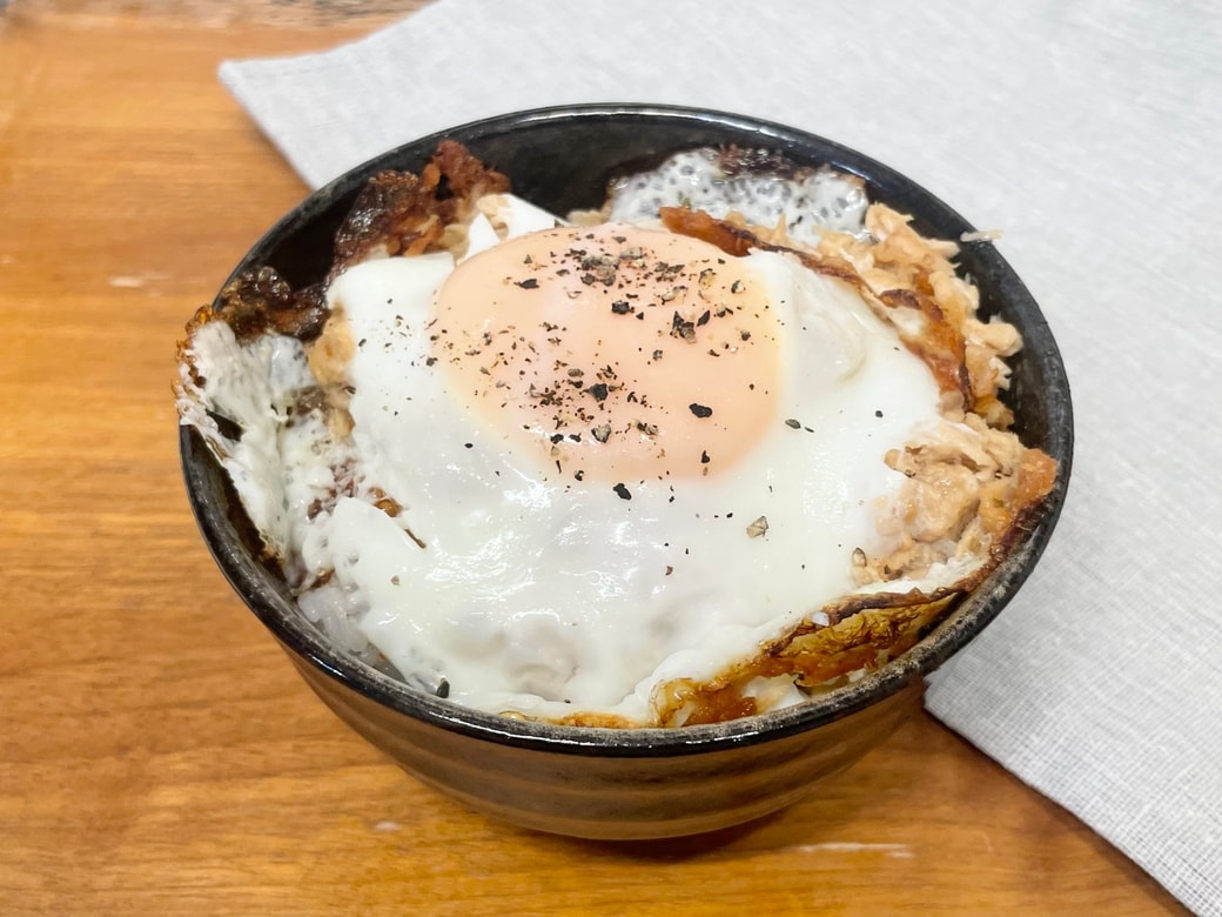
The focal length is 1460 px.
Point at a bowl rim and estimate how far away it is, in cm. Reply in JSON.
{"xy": [638, 738], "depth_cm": 18.1}
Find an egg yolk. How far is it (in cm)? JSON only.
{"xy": [612, 349], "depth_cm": 22.0}
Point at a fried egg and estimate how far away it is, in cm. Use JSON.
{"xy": [602, 461], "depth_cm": 21.1}
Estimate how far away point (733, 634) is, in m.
0.204
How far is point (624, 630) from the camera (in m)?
0.205
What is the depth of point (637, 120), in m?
0.263
